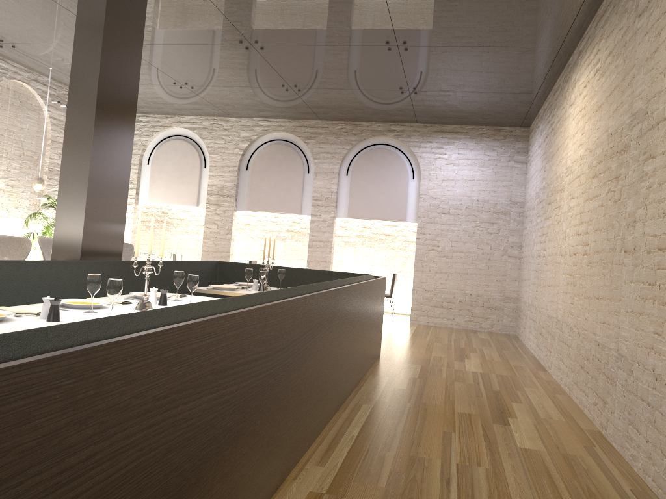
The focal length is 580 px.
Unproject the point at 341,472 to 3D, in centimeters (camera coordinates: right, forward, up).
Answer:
(5, 327, -140)

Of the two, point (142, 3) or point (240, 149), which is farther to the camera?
point (240, 149)

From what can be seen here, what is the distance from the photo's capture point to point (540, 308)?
7975 mm

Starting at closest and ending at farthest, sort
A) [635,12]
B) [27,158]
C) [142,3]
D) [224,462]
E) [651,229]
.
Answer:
[224,462] → [651,229] → [635,12] → [142,3] → [27,158]

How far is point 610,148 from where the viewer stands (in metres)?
4.89

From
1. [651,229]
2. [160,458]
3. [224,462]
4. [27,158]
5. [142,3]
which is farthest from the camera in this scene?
[27,158]

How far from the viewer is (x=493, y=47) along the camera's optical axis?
22.8ft

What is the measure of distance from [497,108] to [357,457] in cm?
747

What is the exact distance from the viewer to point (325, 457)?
3488mm

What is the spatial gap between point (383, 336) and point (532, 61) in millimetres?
4493

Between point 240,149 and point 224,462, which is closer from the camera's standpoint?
point 224,462

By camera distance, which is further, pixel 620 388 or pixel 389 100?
pixel 389 100

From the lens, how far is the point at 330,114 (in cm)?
1100

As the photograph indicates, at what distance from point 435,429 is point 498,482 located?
95 centimetres

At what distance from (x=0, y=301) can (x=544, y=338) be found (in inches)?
246

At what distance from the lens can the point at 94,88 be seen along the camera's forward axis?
553 cm

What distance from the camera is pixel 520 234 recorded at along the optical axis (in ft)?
35.1

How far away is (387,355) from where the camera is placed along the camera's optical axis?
7216 mm

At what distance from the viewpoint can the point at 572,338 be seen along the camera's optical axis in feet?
19.2

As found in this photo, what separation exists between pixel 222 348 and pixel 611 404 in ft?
11.4

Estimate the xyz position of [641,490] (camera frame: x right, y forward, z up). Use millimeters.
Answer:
(1806, 3373, -1552)

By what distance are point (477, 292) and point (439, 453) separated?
7353 mm

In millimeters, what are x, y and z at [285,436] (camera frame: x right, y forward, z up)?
(-249, 3039, -1113)
